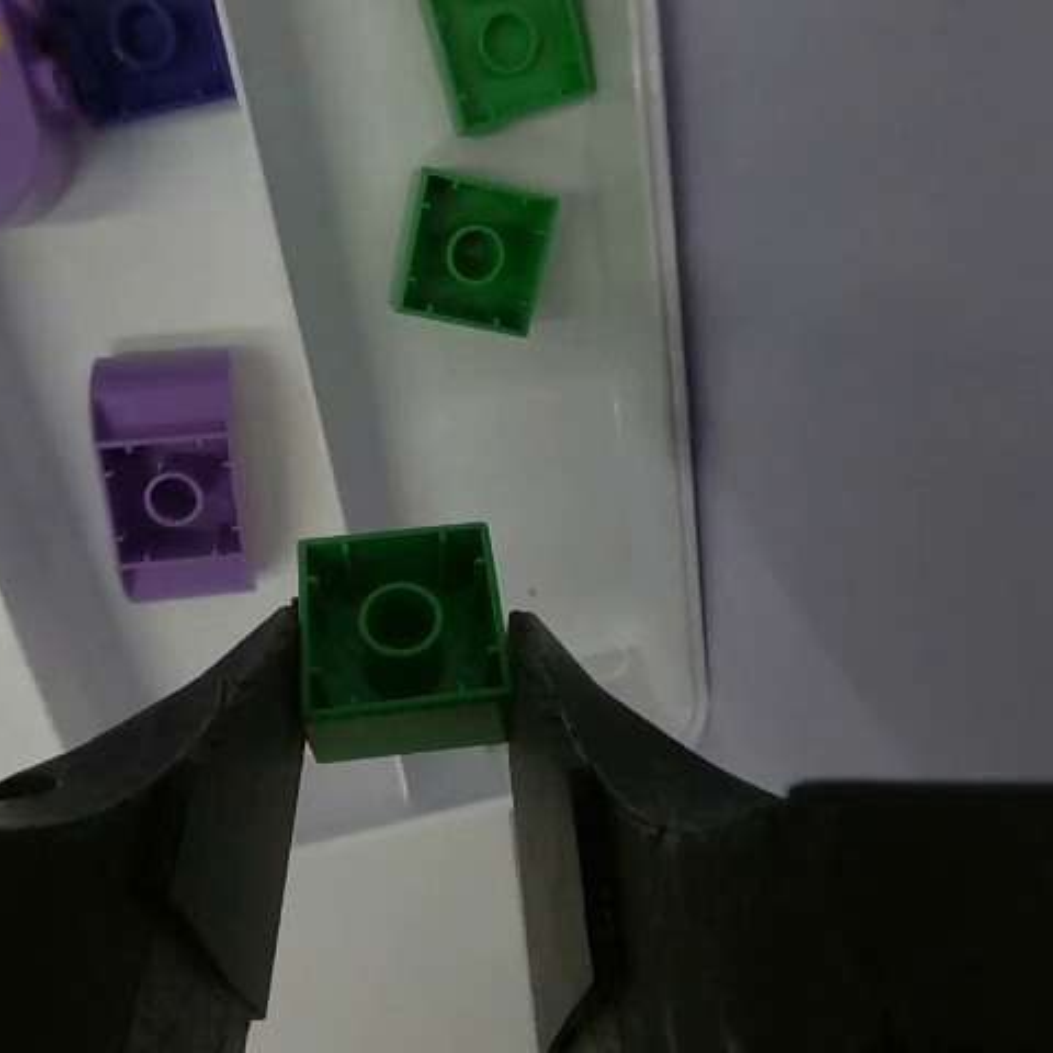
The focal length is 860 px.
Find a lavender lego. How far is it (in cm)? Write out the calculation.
Pixel: (161, 404)
Opposite edges: (156, 353), (184, 595)
Size in the image = √((184 - 156)² + (595 - 353)²) = 244 px
Actual size ≈ 5.9 cm
Depth = focal length × actual size / size in the image = 860 × 5.9 / 244 = 20.8 cm
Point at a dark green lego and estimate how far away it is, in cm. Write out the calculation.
Pixel: (404, 652)
Opposite edges: (390, 531), (412, 752)
Size in the image = √((412 - 390)² + (752 - 531)²) = 222 px
Actual size ≈ 3.6 cm
Depth = focal length × actual size / size in the image = 860 × 3.6 / 222 = 13.9 cm
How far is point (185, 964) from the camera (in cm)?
7.5
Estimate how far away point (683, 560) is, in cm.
21.5
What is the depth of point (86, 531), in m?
0.227
